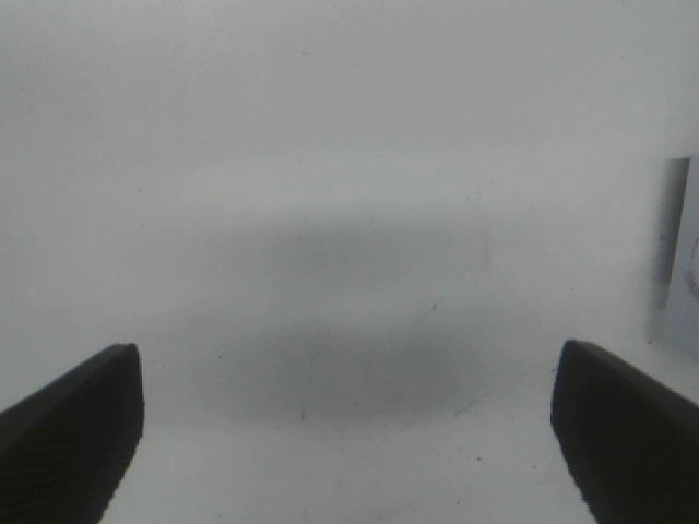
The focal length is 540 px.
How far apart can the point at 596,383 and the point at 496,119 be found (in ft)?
0.538

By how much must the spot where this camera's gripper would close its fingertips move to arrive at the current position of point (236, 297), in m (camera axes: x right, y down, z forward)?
(-0.050, -0.006, 0.123)

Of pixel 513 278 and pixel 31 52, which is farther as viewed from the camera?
pixel 513 278

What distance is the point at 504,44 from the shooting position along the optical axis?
9.34 inches

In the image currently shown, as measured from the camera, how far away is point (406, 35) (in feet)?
0.752

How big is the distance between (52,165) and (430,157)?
0.156 m

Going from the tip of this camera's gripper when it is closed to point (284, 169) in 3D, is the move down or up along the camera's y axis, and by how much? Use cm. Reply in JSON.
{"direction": "up", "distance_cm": 6.2}

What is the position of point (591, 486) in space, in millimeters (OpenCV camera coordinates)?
(47, 48, 107)

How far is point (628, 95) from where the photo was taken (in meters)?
0.253

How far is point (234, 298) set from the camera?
0.797 feet

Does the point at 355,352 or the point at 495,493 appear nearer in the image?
the point at 355,352

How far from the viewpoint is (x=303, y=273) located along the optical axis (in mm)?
246

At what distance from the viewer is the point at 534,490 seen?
0.299 metres

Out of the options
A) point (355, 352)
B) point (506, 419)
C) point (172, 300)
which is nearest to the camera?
point (172, 300)

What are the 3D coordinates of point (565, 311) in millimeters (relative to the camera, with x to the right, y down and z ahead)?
(108, 35, 275)

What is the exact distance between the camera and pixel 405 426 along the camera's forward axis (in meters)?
0.274

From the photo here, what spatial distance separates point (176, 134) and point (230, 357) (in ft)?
0.332

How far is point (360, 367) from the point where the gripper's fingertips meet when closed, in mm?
145

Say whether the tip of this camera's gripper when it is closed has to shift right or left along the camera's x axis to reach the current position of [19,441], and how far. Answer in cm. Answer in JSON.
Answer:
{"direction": "left", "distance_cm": 4.7}

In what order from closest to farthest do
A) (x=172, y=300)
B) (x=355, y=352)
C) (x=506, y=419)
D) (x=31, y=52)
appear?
(x=31, y=52)
(x=172, y=300)
(x=355, y=352)
(x=506, y=419)

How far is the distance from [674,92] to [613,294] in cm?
10.0

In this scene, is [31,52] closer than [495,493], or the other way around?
[31,52]

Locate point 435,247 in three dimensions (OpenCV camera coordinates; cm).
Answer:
(4.0, 0.3, 25.4)

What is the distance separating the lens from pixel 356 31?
225mm

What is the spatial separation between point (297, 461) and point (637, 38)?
252 millimetres

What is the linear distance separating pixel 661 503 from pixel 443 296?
176mm

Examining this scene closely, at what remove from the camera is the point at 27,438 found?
0.079 m
